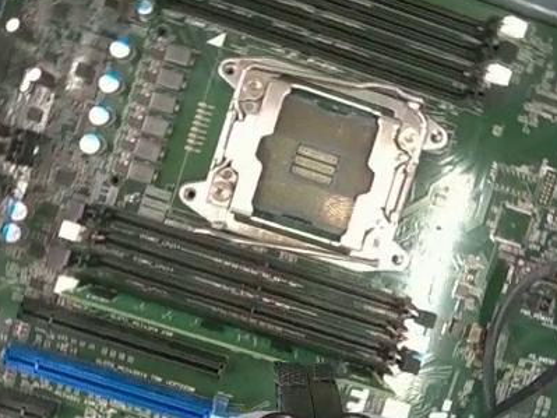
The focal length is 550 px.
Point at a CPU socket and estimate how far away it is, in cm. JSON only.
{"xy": [317, 153], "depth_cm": 23.6}
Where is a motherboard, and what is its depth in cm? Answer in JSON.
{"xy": [251, 148], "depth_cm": 22.9}
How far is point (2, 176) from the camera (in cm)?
23.2
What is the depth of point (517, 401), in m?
0.234
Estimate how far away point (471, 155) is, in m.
0.241
